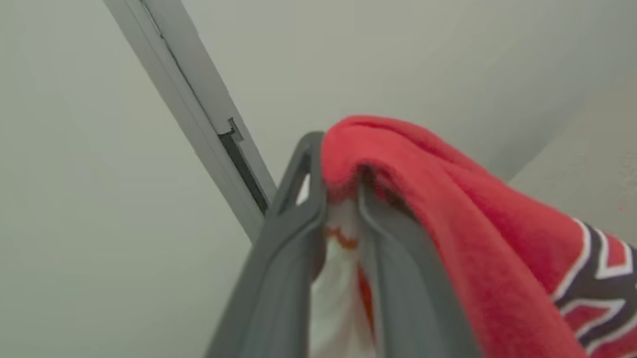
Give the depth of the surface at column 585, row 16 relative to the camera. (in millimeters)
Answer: 787 mm
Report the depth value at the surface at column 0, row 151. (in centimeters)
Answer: 45.1 cm
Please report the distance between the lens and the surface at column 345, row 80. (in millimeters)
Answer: 604 mm
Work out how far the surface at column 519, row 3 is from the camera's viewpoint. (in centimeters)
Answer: 69.7 cm
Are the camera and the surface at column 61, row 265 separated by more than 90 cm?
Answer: no
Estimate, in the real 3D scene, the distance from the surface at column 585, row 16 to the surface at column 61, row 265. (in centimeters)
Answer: 92.3 cm
